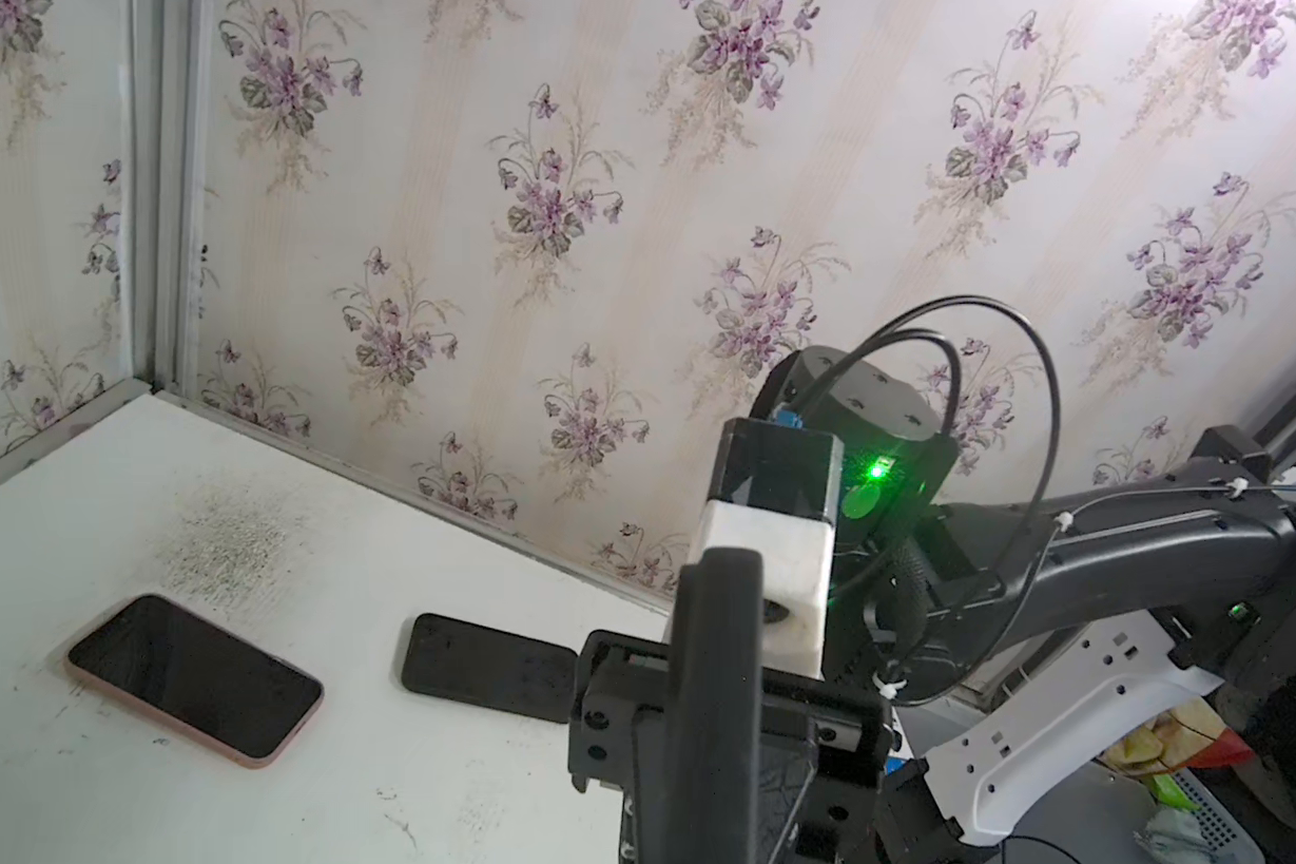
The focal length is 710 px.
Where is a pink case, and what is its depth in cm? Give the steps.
Position in the image: (194, 676)
Edge pixels: (95, 626), (298, 730)
Span in the image = sqrt((298 - 95)**2 + (730 - 626)**2) = 228 px
Real span ~ 15.2 cm
Distance = focal length * real span / span in the image = 710 * 15.2 / 228 = 47.3 cm
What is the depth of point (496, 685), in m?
0.61
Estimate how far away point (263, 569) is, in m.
0.60
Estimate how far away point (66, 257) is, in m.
0.59
